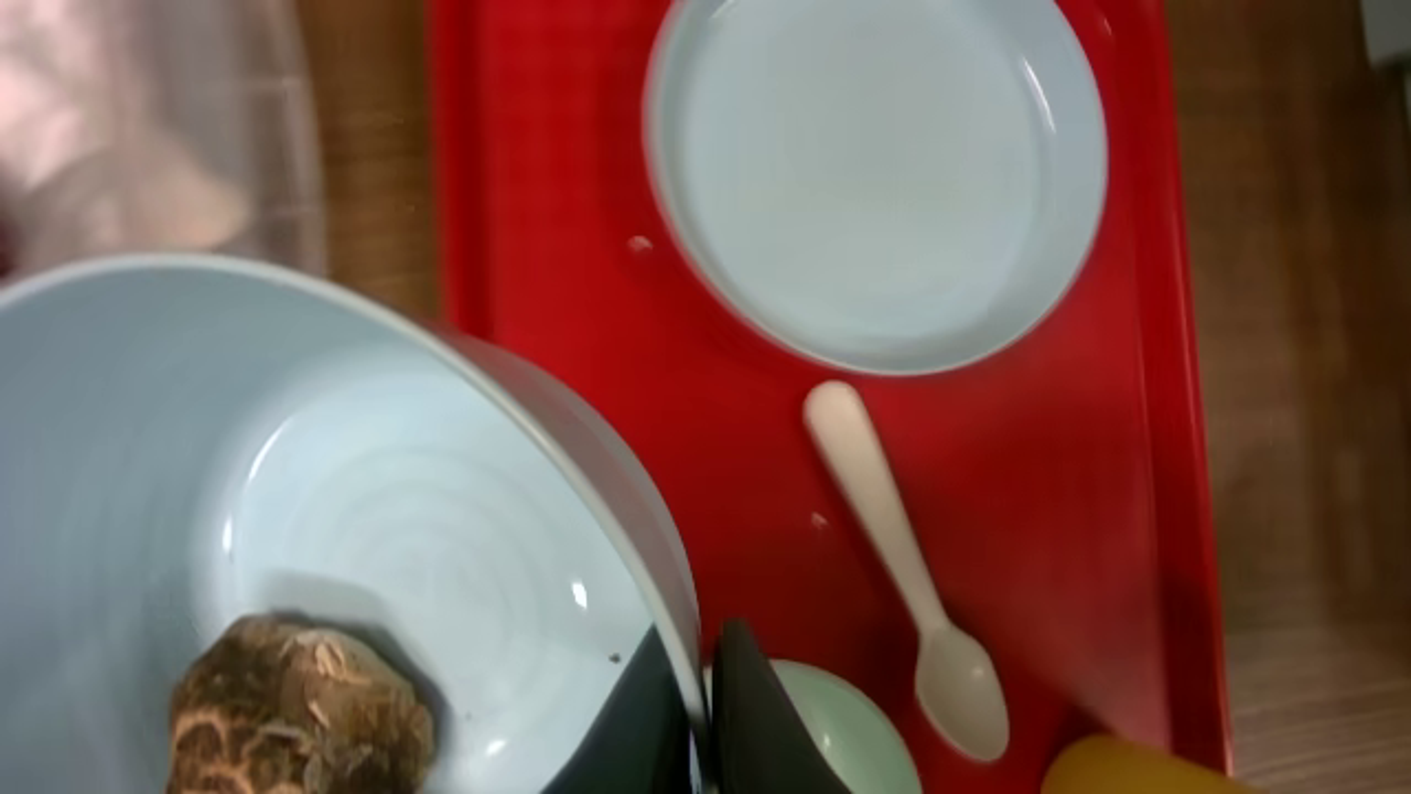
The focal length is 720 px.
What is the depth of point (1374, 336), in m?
0.333
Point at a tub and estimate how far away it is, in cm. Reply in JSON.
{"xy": [243, 133], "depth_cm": 24.7}
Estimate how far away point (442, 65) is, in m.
0.256
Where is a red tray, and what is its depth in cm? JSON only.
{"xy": [552, 221], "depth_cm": 27.1}
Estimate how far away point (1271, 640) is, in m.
0.317
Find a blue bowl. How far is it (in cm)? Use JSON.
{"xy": [378, 508], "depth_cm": 11.7}
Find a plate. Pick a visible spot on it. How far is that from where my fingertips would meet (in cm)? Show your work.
Where the fingertips would meet: at (699, 652), depth ≈ 9.5 cm
Plate: at (885, 164), depth ≈ 29.3 cm
Ahead = object depth − fingertip depth = 29.3 − 9.5 = 19.8 cm
Right of the fingertips ≈ 7.4 cm
Down from the fingertips ≈ -13.0 cm
Straight-line distance = √(ahead² + right² + down²) = √(19.8² + 7.4² + (-13.0)²) = 24.8 cm
